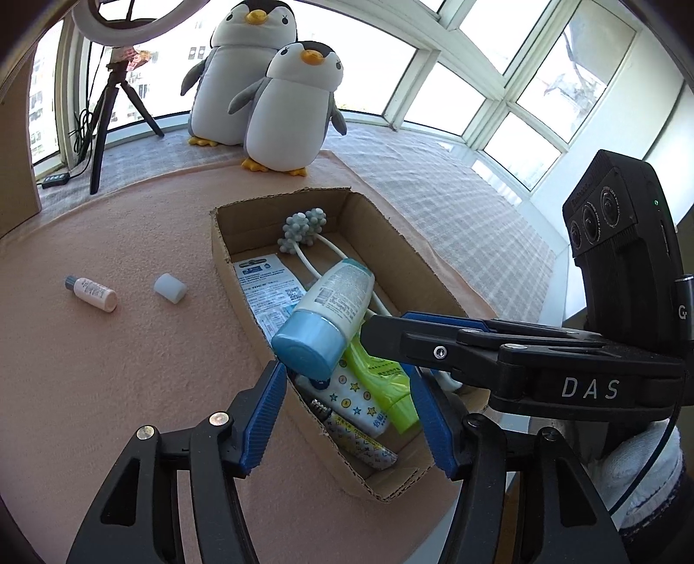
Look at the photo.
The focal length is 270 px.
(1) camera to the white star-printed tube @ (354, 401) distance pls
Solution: 18.2 centimetres
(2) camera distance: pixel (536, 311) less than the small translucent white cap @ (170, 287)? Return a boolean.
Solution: false
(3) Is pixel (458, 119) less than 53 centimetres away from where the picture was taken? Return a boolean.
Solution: false
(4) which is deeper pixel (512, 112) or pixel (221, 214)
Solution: pixel (512, 112)
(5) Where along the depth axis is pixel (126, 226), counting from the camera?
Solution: 22.4 centimetres
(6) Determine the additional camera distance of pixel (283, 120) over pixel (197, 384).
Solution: 11.7 centimetres
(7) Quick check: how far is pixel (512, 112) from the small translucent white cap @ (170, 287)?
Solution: 163.9 centimetres
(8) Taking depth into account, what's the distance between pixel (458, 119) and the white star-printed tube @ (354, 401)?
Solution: 139.7 centimetres
